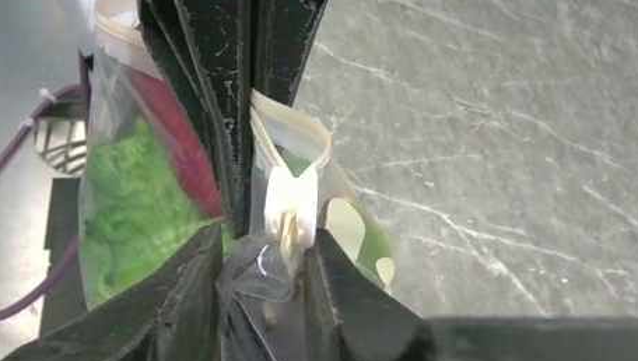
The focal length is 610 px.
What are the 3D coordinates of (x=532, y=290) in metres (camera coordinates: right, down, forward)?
(0.186, 0.096, 0.544)

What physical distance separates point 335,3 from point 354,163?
0.196 meters

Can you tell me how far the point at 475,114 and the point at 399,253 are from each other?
6.94 inches

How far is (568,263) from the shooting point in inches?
22.08

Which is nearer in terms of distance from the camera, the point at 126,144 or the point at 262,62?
the point at 262,62

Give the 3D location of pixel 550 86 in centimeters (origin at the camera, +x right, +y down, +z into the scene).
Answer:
(24.3, -10.0, 65.0)

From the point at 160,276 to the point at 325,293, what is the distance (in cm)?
2.9

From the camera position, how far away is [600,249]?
0.572 metres

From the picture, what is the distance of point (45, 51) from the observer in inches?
22.52

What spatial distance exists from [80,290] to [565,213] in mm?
439

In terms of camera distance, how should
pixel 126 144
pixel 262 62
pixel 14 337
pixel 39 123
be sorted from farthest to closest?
1. pixel 39 123
2. pixel 14 337
3. pixel 126 144
4. pixel 262 62

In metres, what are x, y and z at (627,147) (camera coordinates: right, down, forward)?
(0.312, -0.034, 0.630)

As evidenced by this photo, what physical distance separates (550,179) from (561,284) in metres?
0.105

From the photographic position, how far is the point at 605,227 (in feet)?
1.915

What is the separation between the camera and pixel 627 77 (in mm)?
672

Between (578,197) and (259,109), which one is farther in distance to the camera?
(578,197)

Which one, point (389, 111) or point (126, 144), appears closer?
point (126, 144)

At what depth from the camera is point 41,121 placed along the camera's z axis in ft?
1.760

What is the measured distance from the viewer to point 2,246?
0.485 m

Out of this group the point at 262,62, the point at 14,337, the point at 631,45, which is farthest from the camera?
the point at 631,45

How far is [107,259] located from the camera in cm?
26.4

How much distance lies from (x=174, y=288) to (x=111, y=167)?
17.8 centimetres

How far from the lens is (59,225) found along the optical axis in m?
0.498
